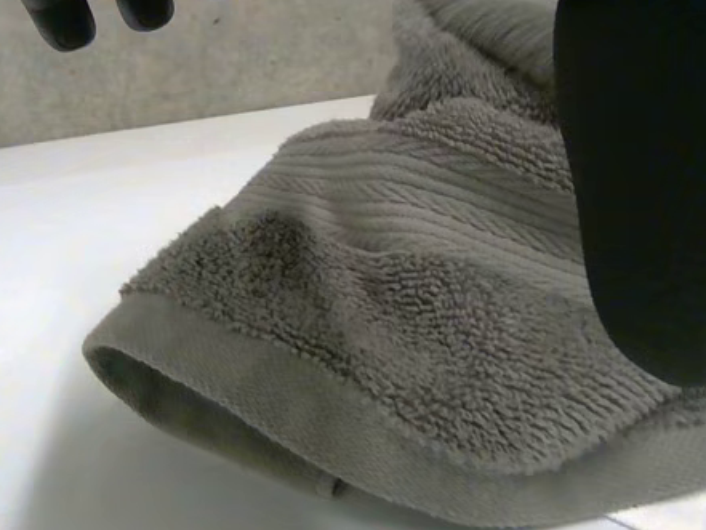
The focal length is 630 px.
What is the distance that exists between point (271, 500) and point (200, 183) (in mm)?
333

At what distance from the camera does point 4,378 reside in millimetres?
270

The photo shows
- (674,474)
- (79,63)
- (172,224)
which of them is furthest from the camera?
(79,63)

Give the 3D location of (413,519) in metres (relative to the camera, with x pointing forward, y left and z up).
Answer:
(0.190, -0.018, -0.075)

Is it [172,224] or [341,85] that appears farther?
[341,85]

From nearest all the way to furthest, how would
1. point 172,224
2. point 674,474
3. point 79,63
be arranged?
point 674,474, point 172,224, point 79,63

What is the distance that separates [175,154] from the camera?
0.57 m

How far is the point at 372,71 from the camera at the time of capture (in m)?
0.70

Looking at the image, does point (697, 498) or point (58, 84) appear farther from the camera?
point (58, 84)

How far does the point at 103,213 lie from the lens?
1.450ft

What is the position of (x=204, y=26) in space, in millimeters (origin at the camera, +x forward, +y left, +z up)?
(643, 157, 251)

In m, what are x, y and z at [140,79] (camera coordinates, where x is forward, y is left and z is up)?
(0.652, 0.226, 0.198)

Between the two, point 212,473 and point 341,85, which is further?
point 341,85

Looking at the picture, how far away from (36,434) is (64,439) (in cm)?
1.3

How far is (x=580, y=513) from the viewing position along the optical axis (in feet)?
0.60

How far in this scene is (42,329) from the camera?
0.999 feet

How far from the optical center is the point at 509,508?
0.18m

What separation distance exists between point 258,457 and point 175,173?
0.35m

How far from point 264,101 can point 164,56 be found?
0.12 metres

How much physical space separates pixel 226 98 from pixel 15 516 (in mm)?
546

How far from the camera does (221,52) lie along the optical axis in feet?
2.16

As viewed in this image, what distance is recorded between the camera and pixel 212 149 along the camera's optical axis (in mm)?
573
